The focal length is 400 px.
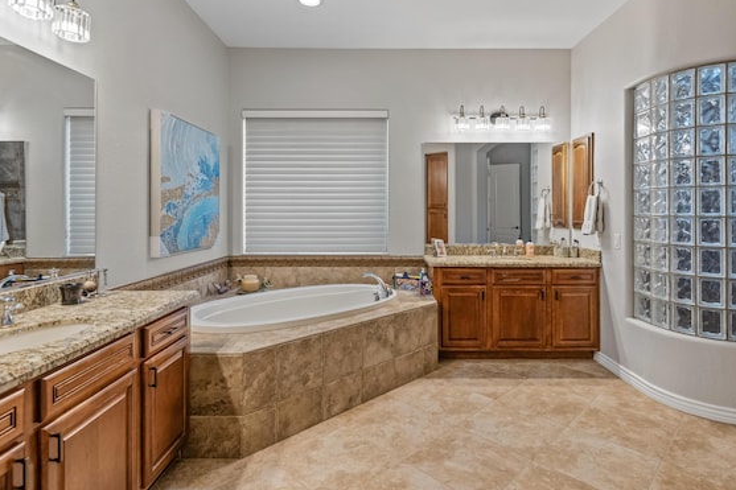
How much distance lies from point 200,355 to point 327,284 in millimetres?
1899

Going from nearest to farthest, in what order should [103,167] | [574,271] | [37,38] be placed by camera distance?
[37,38], [103,167], [574,271]

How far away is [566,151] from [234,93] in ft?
10.9

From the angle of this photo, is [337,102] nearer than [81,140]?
No

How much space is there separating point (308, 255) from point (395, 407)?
187cm

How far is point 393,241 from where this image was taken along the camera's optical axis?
13.5ft

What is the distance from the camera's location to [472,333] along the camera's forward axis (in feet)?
11.7

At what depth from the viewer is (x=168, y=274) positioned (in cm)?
295

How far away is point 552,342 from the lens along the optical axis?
357 cm

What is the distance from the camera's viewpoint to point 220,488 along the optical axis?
6.40 feet

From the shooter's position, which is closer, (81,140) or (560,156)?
(81,140)

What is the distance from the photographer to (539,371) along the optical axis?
3363 mm

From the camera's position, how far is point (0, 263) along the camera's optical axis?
5.72 ft

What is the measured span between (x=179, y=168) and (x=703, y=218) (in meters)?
3.61

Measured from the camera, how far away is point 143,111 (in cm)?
266

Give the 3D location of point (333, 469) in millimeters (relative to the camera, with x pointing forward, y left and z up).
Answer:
(2065, 172, -1142)

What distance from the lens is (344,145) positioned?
4100mm

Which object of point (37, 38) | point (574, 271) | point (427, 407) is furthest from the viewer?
point (574, 271)

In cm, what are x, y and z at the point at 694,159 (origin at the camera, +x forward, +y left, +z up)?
(258, -214, 56)

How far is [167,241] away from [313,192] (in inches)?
63.0

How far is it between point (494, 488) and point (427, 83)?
11.4ft

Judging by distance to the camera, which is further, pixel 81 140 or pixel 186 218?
pixel 186 218

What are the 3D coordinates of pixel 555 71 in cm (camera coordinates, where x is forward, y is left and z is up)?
(399, -188, 173)
